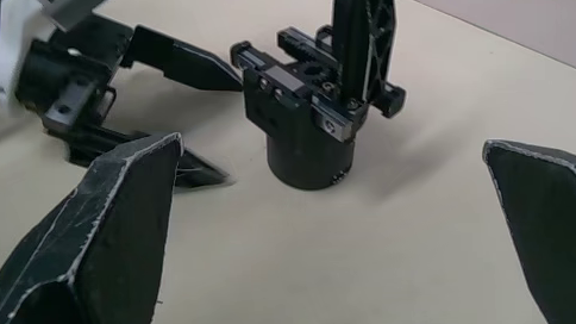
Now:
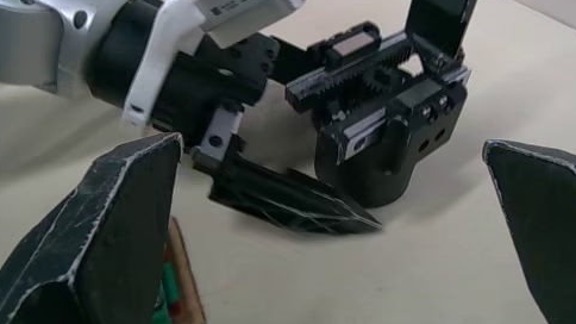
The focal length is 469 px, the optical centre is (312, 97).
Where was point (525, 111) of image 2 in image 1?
[432, 112]
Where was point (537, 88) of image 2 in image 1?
[445, 89]
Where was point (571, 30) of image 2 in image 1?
[481, 32]
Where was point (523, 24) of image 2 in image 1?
[436, 30]
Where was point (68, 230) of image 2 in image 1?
on the gripper
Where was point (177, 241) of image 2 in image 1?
hidden
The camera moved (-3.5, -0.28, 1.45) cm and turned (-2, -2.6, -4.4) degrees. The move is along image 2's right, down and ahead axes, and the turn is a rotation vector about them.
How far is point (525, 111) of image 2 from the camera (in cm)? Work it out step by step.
Same point in image 1: (432, 112)
Lens distortion: small
With the camera's turn undone = (432, 112) rotated by (2, 2.6, 4.4) degrees = (454, 106)
Shift in x = 454 - 525 = -71 px
Pixels from centre = 454 - 312 = 142 px
Depth = (focal length * move right - pixels from centre * move ahead) / shift = (469 * (-3.5) - 142 * 1.45) / (-71) = (-1641.5 - 205.9) / (-71) = -1847.4 / (-71) = 26.0 cm
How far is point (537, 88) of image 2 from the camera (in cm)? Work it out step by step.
Same point in image 1: (445, 89)
Lens distortion: small
With the camera's turn undone = (445, 89) rotated by (2, 2.6, 4.4) degrees = (469, 84)
Shift in x = 469 - 537 = -68 px
Pixels from centre = 469 - 312 = 157 px
Depth = (focal length * move right - pixels from centre * move ahead) / shift = (469 * (-3.5) - 157 * 1.45) / (-68) = (-1641.5 - 227.65) / (-68) = -1869.15 / (-68) = 27.5 cm
